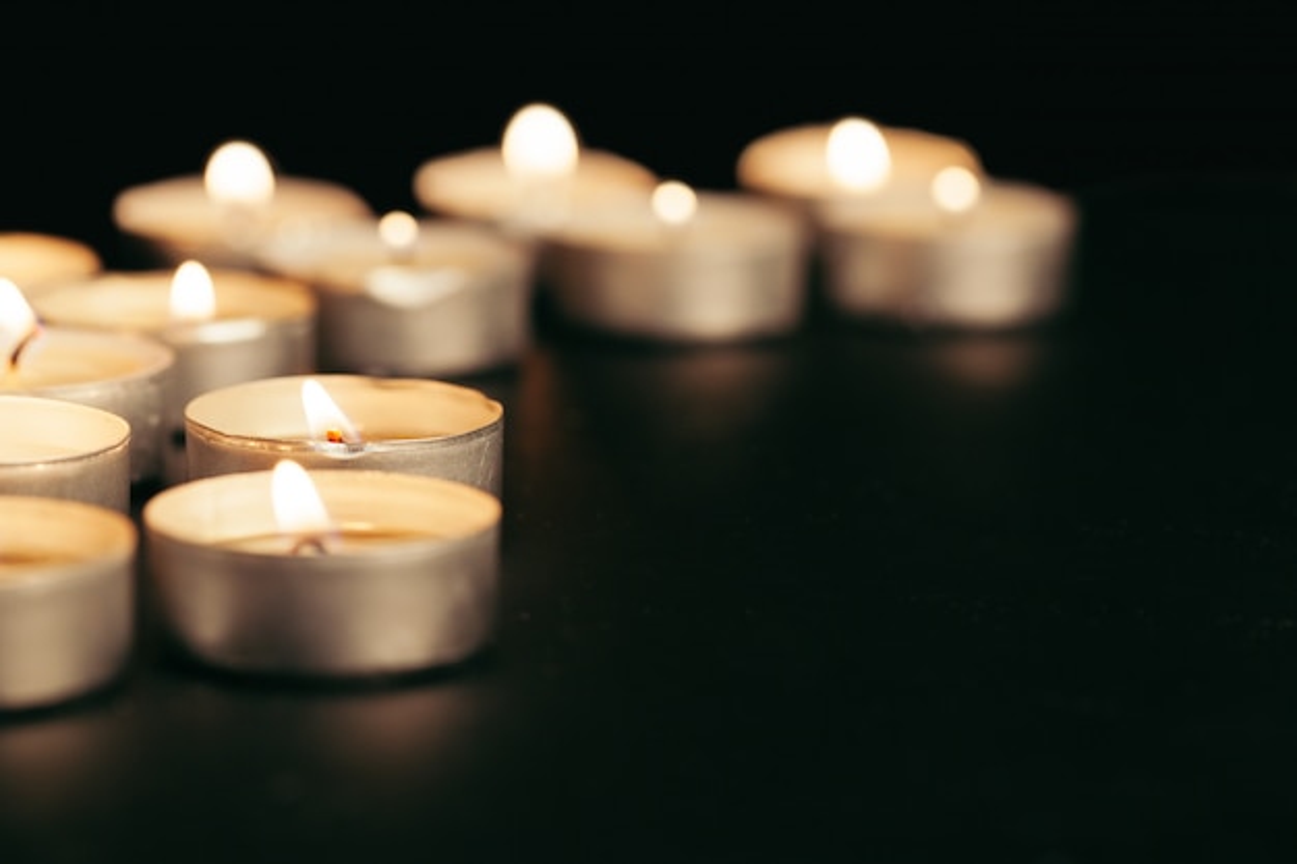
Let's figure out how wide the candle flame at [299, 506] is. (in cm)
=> 0.5 cm
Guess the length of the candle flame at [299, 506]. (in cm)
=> 1.1 cm
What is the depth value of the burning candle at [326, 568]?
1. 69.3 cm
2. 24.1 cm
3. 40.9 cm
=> 3.
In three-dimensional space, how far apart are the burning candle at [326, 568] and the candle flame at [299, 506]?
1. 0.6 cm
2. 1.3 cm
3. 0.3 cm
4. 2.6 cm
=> 4.
